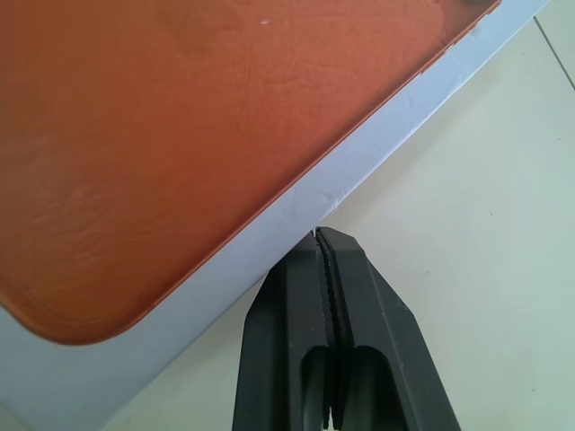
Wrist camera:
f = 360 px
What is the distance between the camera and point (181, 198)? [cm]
8.4 cm or so.
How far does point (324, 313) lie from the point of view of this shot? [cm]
Its depth is about 6.6 cm.
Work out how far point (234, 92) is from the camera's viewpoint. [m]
It's roughly 0.090 m from the lens.
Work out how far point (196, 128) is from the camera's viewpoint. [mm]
It's 87 mm away.
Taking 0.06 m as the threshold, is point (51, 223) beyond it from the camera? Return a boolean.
true
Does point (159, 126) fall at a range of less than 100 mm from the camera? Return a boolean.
true
